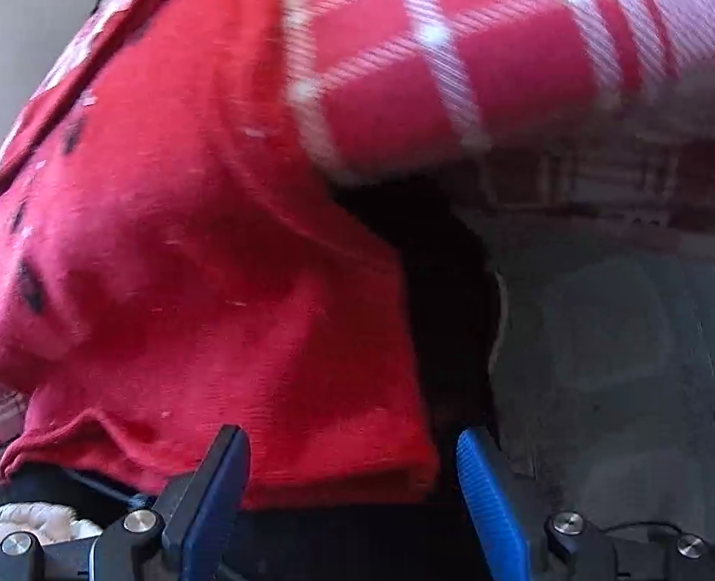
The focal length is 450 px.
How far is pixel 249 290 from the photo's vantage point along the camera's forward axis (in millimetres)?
162

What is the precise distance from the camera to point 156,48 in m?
0.18

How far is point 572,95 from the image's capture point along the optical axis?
102 millimetres

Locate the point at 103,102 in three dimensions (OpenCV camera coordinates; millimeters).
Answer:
(-131, -100, 191)

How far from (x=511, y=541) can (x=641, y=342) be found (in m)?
0.62

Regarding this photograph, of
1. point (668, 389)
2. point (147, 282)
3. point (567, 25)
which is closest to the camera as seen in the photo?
point (567, 25)

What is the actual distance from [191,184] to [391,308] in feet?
0.26

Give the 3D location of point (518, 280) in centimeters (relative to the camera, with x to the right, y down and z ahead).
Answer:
(26.0, -1.9, 69.0)

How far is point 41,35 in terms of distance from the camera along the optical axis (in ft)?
4.80

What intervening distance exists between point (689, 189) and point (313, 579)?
0.30m

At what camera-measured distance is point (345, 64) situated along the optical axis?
0.12 metres

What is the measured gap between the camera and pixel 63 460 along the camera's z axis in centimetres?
21.2

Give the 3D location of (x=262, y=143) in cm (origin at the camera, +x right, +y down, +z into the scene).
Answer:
(-2.8, -4.4, 12.5)

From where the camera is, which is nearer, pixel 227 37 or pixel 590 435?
pixel 227 37

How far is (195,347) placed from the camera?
6.94 inches

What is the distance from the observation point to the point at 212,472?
8.9 cm

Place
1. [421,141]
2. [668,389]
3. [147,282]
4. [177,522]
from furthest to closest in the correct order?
[668,389] > [147,282] > [421,141] > [177,522]

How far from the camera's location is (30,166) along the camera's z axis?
0.27 meters

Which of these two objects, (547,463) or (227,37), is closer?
(227,37)

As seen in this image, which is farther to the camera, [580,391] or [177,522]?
[580,391]

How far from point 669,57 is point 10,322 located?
337 mm

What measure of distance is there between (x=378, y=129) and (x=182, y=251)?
84mm
